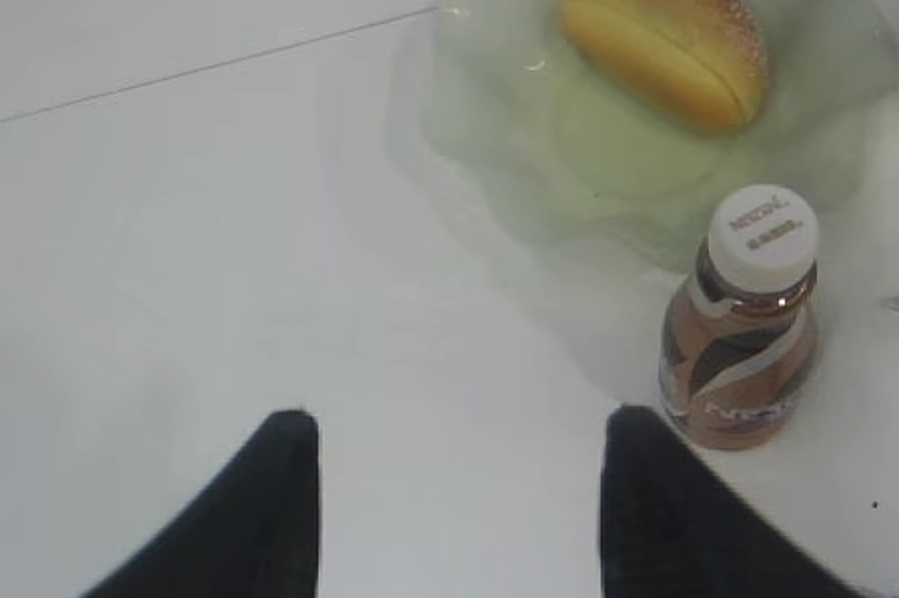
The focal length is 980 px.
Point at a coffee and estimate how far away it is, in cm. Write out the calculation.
Position in the image: (743, 323)
Edges: (665, 319), (815, 319)
Size in pixels = 815 - 665 = 150 px
Real size ≈ 5.3 cm
Distance = focal length × real size / size in pixels = 980 × 5.3 / 150 = 34.6 cm
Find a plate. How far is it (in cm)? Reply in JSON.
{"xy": [479, 111], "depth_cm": 50.4}
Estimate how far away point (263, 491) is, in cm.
9.5
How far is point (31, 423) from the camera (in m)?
0.496
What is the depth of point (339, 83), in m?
0.565
